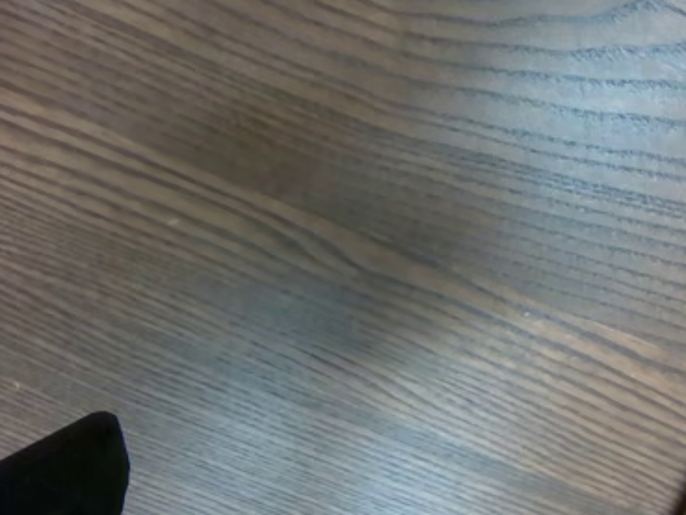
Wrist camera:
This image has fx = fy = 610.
The spot at pixel x=540, y=250 is at a depth of 0.23 metres.
The spot at pixel x=675, y=101 appears at a camera distance of 0.21 metres.
The depth at the spot at pixel x=166, y=166 is 0.25 metres.
distance from the spot at pixel x=512, y=404 to the spot at pixel x=556, y=77 is roughly 0.13 metres
Measured in 3D, the distance from the spot at pixel x=346, y=467 to the spot at pixel x=540, y=250 is 0.13 metres.
In this image, the depth of the spot at pixel x=346, y=467 is roughly 0.27 metres.
The direct distance between the spot at pixel x=166, y=166 and the spot at pixel x=675, y=101 works out to 0.20 metres.
The depth of the spot at pixel x=556, y=77 is 0.21 metres.
